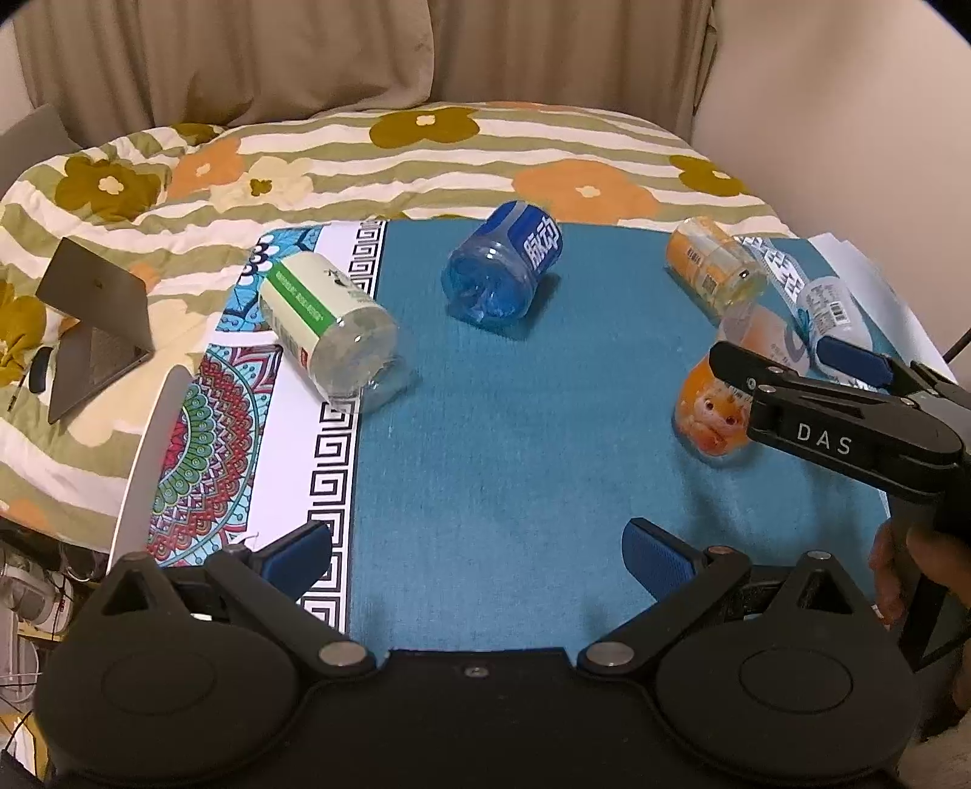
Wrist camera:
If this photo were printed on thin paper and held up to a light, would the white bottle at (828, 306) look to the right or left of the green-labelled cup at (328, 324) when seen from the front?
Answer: right
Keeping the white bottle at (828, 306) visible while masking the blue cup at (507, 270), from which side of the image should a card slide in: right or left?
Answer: left
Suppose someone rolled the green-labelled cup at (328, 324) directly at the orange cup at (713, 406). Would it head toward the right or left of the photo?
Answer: right
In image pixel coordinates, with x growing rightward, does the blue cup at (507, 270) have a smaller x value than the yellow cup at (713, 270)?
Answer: yes
